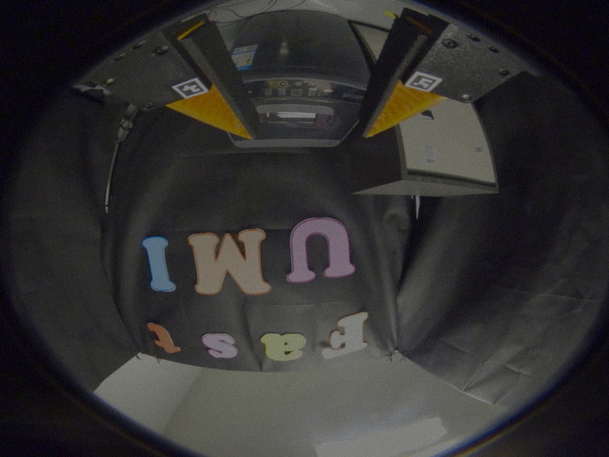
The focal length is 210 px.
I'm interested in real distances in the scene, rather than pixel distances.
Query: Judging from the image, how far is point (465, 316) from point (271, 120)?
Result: 45.1 inches
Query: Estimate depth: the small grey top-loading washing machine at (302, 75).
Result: 12.8 inches
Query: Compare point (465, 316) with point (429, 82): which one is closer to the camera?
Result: point (429, 82)
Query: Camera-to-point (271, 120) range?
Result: 20.7 inches
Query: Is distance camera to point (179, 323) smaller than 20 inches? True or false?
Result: false
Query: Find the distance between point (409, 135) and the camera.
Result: 14.1 inches
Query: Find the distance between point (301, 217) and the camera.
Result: 34.0 inches
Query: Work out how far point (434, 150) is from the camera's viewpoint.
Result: 14.5 inches
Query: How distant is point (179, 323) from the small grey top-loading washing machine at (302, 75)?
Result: 48.0 inches
